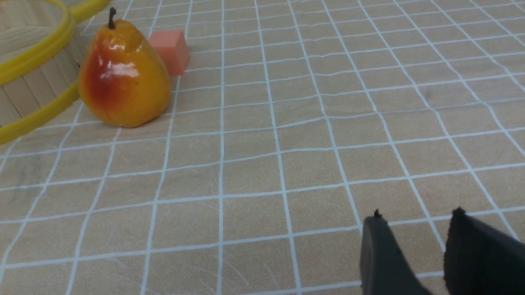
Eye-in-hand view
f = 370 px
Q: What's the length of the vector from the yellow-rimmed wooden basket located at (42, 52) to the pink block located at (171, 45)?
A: 5 inches
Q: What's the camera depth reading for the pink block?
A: 15 inches
